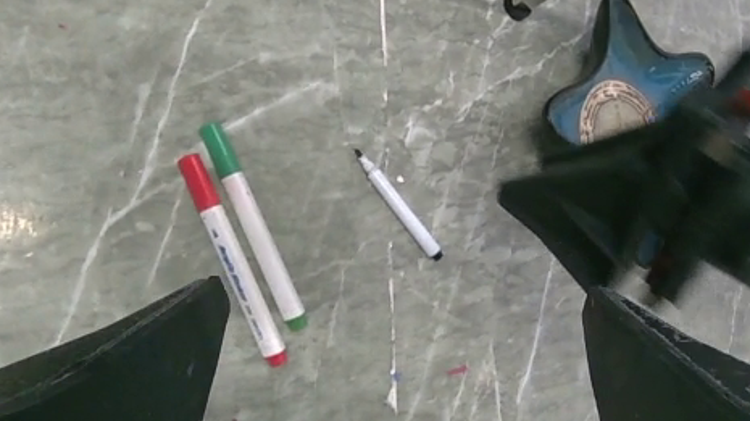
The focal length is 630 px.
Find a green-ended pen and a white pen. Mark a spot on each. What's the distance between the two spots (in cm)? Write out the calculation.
Green-ended pen: at (223, 154), depth ≈ 34.3 cm
White pen: at (376, 178), depth ≈ 39.7 cm
Gap across the image ≈ 8.0 cm
Depth gap = 39.7 − 34.3 = 5.4 cm
Total distance = √(gap across the image² + depth gap²) = √(8.0² + 5.4²) = 9.7 cm
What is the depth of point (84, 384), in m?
0.09
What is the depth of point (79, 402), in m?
0.09
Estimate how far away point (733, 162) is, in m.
0.22
